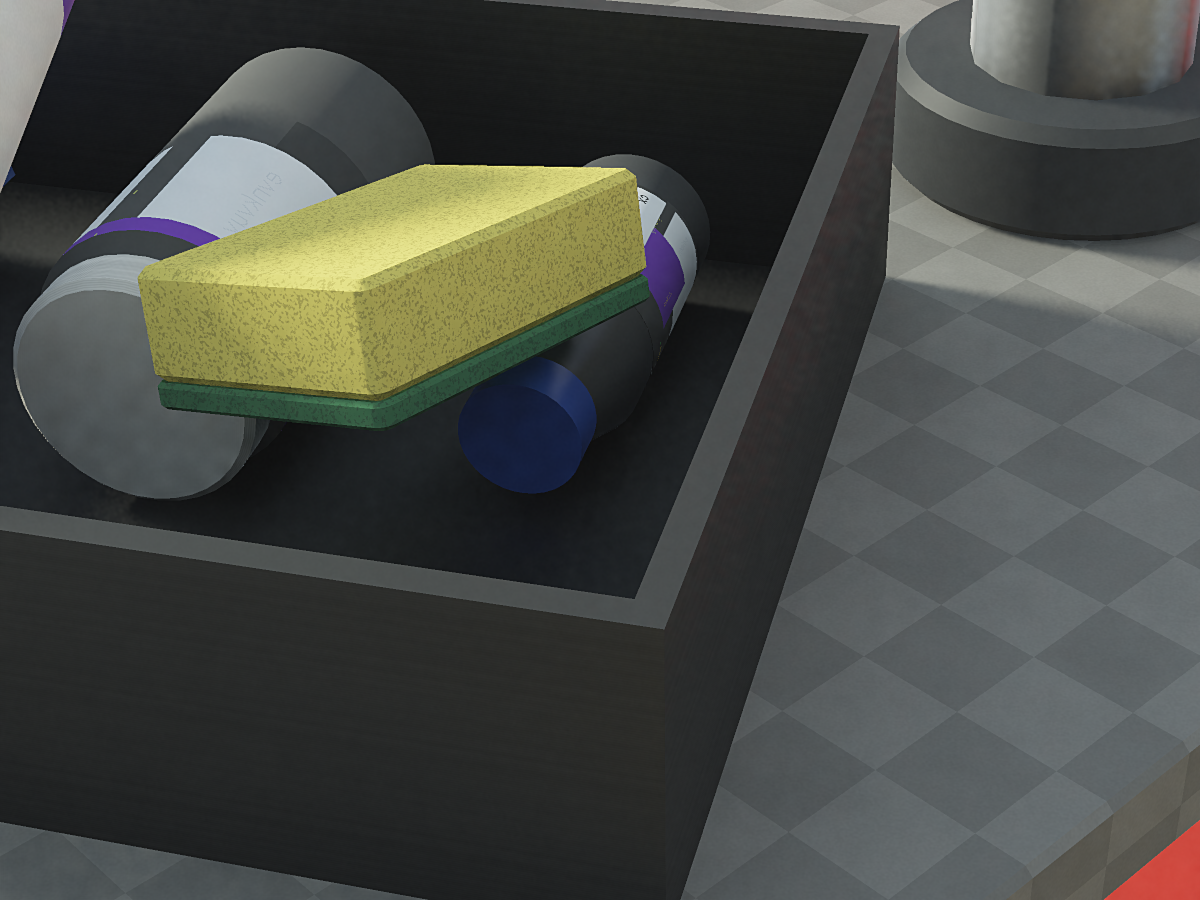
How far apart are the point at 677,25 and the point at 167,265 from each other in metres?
0.185

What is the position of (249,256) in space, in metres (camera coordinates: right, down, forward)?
(-0.073, -0.040, 0.475)

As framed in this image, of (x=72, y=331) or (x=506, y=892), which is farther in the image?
(x=72, y=331)

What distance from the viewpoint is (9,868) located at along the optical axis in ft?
1.473

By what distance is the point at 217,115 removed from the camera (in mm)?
577

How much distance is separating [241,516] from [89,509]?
0.122 ft

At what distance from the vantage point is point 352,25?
629 millimetres

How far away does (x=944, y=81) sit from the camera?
0.660 meters

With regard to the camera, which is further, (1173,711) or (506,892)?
(1173,711)

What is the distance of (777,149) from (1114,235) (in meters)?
0.105

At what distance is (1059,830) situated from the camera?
452mm

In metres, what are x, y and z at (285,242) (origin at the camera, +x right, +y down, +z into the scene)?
(-0.067, -0.044, 0.484)

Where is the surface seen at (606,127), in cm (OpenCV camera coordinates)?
(0.2, -8.8, 62.6)

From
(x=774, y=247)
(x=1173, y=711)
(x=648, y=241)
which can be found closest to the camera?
(x=1173, y=711)

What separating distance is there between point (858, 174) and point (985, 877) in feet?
0.614

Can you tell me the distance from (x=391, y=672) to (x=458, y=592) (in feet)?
0.077

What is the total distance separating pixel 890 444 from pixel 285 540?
0.151 meters

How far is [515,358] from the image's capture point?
1.586ft

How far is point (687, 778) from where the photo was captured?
1.405 ft

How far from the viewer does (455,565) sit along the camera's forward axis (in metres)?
0.524

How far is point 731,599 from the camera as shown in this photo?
0.451 meters

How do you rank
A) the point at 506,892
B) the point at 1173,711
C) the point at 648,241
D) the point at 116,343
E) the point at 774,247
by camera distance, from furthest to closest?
the point at 774,247 > the point at 648,241 > the point at 116,343 > the point at 1173,711 > the point at 506,892

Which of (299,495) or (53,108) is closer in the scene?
(299,495)
